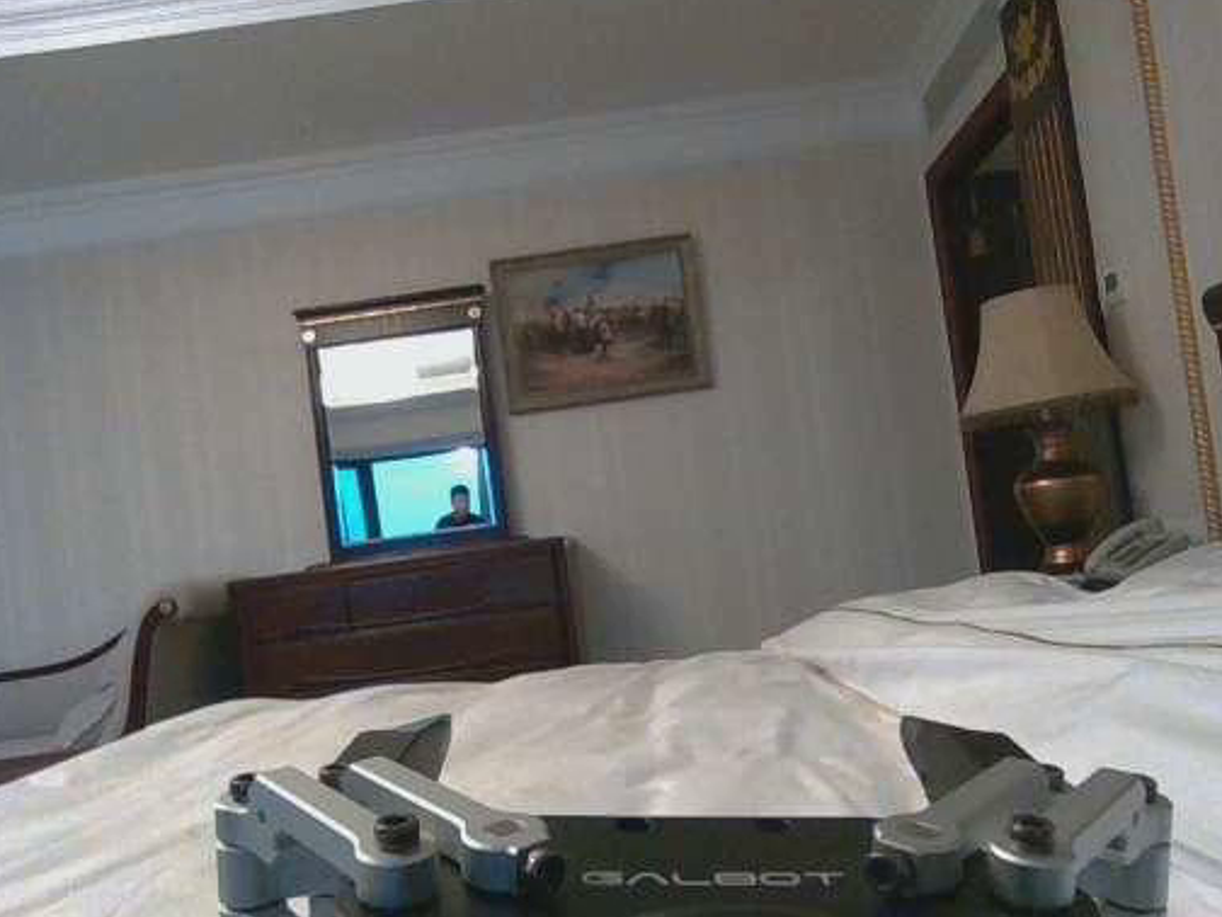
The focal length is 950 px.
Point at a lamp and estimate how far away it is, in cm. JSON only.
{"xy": [1046, 365], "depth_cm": 226.8}
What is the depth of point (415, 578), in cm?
319.1
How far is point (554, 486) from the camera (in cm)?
368.3
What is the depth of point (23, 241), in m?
3.705
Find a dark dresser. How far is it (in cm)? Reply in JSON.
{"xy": [459, 612], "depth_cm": 318.5}
